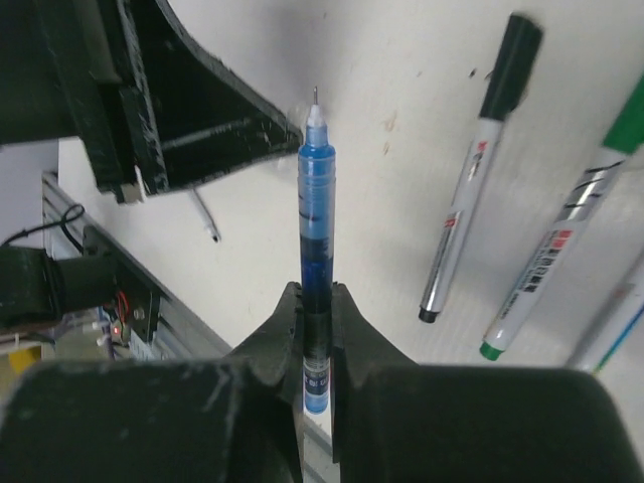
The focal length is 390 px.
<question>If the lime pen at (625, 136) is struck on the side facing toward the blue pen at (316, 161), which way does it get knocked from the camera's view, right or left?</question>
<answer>Right</answer>
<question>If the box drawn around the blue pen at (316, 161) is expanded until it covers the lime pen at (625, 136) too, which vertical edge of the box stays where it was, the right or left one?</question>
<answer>Left</answer>
